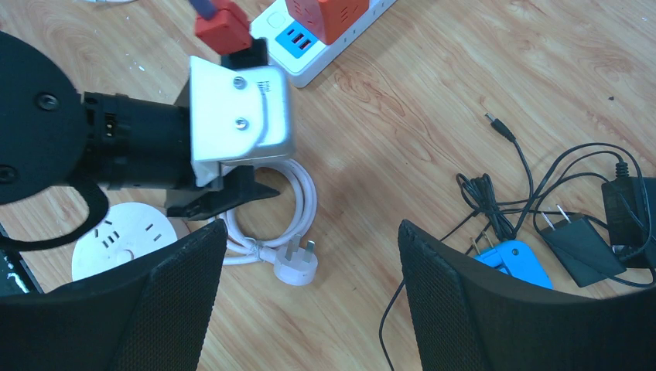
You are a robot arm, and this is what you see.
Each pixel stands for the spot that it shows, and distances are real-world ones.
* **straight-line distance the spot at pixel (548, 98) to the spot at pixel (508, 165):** 3 inches
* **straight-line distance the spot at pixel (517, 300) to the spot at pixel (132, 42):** 17 inches
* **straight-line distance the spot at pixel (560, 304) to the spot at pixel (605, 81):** 15 inches
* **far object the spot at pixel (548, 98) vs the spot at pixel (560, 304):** The spot at pixel (548, 98)
